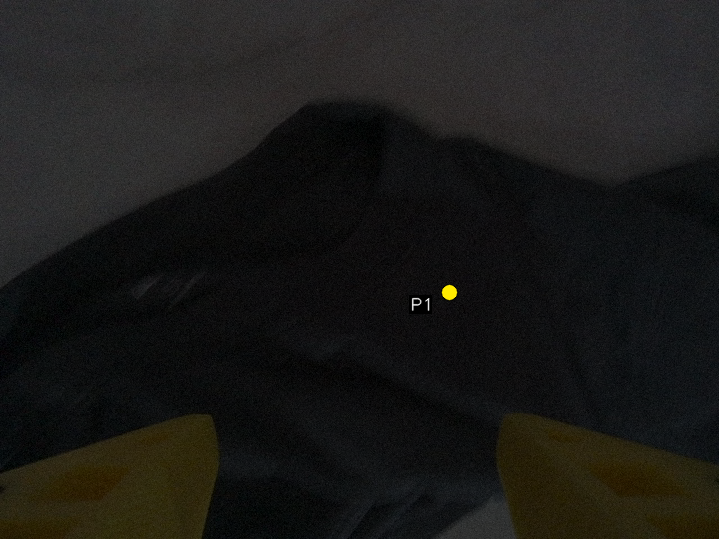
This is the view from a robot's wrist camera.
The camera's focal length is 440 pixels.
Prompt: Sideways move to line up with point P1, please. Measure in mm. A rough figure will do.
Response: right by 43 mm

